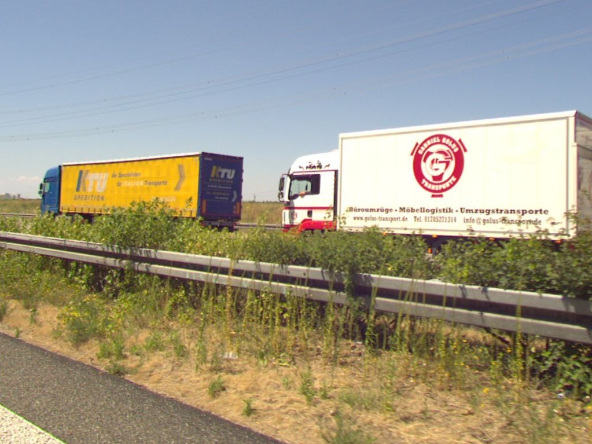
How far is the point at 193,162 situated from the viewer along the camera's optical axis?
26.7 m

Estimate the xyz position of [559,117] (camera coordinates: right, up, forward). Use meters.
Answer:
(5.44, 2.09, 11.64)

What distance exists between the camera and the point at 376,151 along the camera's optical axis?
15.1 metres

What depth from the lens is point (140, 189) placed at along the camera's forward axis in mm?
29468

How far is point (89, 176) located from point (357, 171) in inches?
876

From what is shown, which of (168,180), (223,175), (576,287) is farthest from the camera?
(168,180)

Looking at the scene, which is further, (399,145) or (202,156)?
(202,156)

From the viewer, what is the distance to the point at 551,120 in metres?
11.7

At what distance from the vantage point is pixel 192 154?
26.5m

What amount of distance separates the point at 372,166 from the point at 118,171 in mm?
19649

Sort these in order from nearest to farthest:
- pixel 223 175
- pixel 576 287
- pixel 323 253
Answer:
pixel 576 287, pixel 323 253, pixel 223 175

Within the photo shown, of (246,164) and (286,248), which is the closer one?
(286,248)

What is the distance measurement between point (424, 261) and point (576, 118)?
26.8ft

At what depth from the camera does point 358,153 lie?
50.8 feet

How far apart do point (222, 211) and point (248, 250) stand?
1886 cm

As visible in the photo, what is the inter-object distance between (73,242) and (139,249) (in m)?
1.80

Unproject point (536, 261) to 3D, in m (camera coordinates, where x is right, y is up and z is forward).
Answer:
(1.90, -0.30, 4.52)

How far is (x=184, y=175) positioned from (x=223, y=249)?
20.6 meters

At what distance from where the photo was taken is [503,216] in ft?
17.3

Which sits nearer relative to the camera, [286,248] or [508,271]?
[508,271]

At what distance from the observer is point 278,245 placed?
6.01 metres

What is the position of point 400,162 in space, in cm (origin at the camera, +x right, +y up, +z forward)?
(267, 148, 1459)

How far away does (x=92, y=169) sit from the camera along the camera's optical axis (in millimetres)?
32924
